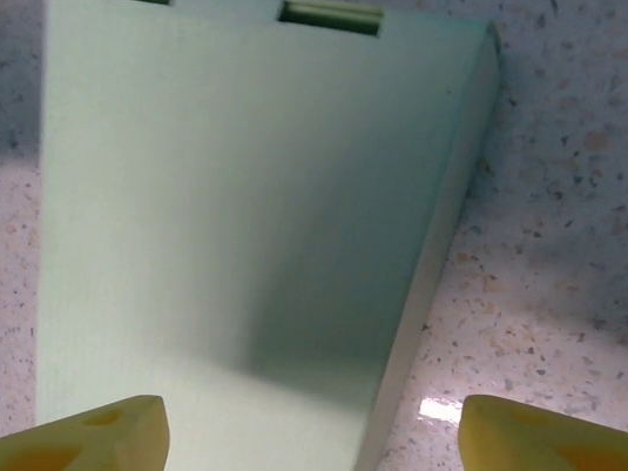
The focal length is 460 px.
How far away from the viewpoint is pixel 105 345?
0.12 metres

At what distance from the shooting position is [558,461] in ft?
0.21

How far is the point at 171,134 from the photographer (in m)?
0.10

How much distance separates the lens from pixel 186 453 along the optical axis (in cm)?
12.3

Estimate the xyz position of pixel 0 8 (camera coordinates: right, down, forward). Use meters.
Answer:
(-0.138, -0.100, 0.200)

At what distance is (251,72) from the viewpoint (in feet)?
0.32

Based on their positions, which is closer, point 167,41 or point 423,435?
point 167,41

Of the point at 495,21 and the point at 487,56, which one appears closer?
the point at 487,56

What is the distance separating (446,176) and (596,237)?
46mm

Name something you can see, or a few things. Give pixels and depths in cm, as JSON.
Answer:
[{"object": "box", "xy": [234, 243], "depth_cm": 10.5}]

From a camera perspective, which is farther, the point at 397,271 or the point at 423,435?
the point at 423,435

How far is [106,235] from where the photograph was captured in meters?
0.12

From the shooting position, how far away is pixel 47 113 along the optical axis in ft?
0.38

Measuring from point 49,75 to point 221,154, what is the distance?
5.1 centimetres

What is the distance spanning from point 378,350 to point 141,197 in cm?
6.7

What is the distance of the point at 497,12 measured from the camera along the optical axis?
11.0cm

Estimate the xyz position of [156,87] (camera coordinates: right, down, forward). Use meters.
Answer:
(-0.036, -0.034, 0.104)

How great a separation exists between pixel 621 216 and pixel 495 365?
4.7 centimetres
